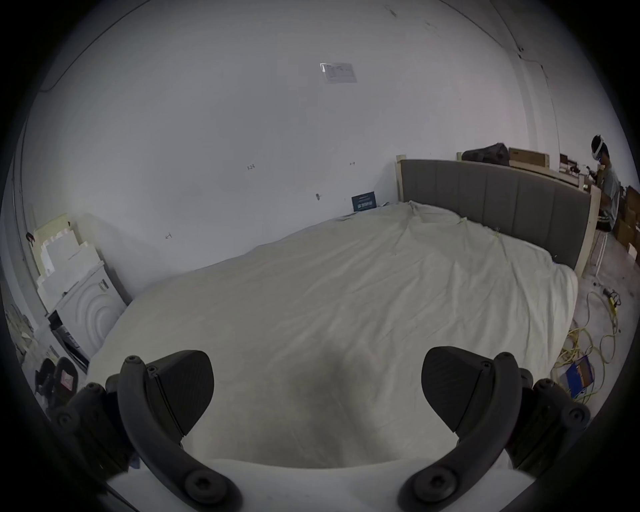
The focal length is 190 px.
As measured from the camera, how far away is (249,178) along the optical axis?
0.98 m

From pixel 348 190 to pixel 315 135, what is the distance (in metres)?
0.41

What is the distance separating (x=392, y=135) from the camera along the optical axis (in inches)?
43.19

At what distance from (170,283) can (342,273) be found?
1043mm

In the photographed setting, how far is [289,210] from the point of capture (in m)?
1.12

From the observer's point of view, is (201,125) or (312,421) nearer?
(312,421)

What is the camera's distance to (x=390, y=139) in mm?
1106

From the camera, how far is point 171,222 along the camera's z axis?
3.002ft

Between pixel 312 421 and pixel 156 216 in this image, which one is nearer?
pixel 312 421

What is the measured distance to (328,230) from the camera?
1.04 metres

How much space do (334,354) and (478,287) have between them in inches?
18.14

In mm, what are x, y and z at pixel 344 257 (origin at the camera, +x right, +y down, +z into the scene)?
(96, 3, 744)

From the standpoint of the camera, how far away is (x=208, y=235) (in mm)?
1026

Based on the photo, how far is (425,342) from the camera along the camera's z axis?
360mm

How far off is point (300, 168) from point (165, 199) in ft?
2.77

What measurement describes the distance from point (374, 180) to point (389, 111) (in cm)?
53.6

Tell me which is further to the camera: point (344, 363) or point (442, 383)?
point (344, 363)

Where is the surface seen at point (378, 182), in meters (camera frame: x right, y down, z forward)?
(0.403, -0.512, 1.217)

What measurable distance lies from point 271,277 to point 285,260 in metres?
0.14

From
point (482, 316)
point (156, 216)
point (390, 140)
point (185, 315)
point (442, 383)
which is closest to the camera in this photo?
point (442, 383)

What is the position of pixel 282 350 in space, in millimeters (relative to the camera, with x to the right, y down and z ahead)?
(-92, 233, 426)

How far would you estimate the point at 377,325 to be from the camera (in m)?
0.44

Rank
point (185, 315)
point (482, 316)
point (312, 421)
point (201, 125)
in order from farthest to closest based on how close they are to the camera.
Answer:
point (201, 125)
point (185, 315)
point (482, 316)
point (312, 421)
